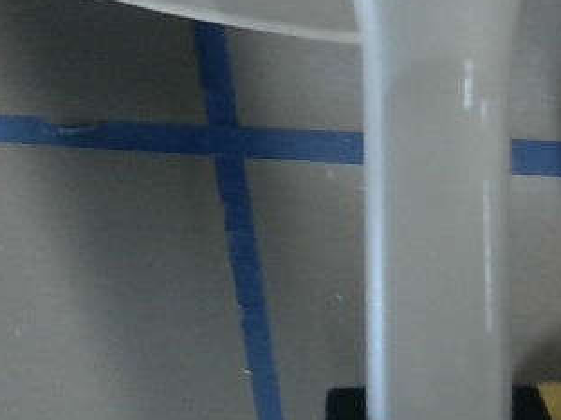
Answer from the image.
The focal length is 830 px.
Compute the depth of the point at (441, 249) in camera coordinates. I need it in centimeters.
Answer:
Its depth is about 12.7 cm.
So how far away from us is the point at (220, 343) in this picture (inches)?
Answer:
About 11.1 in from the camera.
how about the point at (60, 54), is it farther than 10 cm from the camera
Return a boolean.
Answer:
True
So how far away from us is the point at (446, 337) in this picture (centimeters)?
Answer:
12.9 cm, roughly.
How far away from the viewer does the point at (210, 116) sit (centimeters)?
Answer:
It's roughly 23.9 cm from the lens.
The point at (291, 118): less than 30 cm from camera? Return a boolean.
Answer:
True
